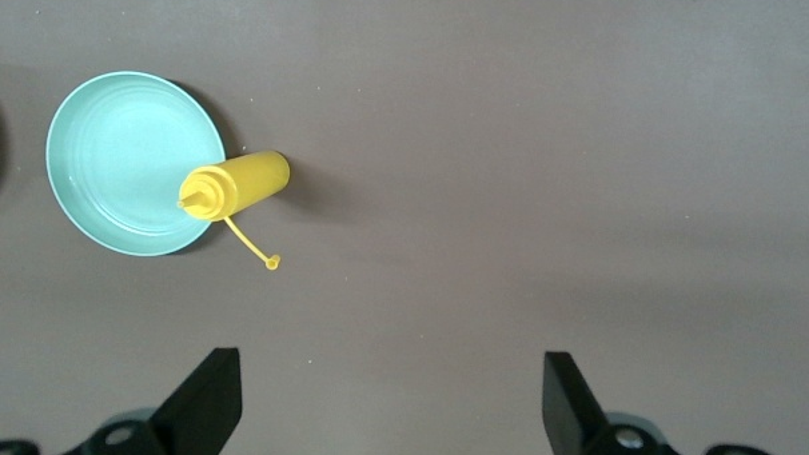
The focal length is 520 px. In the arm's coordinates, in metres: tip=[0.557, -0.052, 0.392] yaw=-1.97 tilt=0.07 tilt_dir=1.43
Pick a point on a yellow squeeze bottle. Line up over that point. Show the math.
Yellow squeeze bottle: at (218, 191)
Going straight down, the gripper lands at: (441, 181)
Error right in the picture ≈ -0.170 m
Error up in the picture ≈ 0.015 m
Picture right, in the arm's axes = (cos(yaw), sin(yaw)) = (cos(-1.97), sin(-1.97)) = (-0.389, -0.921)
Picture up, in the arm's axes = (-sin(yaw), cos(yaw)) = (0.921, -0.389)
Move = error right · picture right + error up · picture up = -0.170 · (-0.389, -0.921) + 0.015 · (0.921, -0.389) = (0.080, 0.151) m
Goal = tip + move = (0.557, -0.052) + (0.080, 0.151) = (0.637, 0.099) m
Distance to move = √(0.080² + 0.151²) = 0.171 m
Lined up before the move (within 0.02 m)? 0.171 ≥ 0.02, so no
